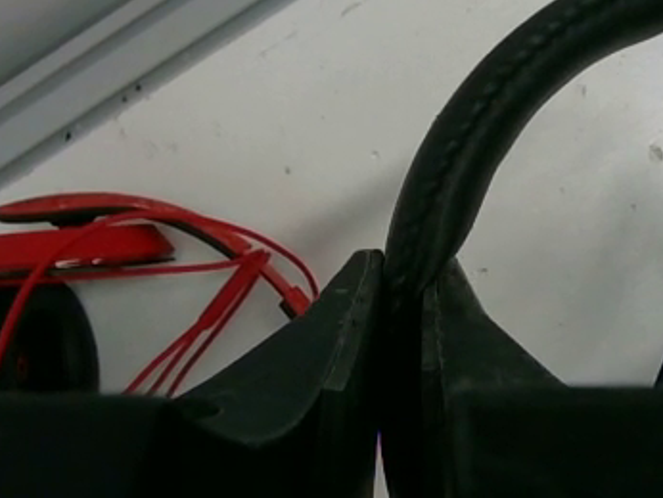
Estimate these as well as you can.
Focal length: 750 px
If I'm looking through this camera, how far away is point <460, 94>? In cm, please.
13 cm
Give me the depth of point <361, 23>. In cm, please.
37 cm
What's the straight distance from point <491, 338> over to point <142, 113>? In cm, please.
33 cm
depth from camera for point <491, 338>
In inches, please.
4 in
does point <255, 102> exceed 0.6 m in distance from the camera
No
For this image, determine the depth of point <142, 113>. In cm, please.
40 cm
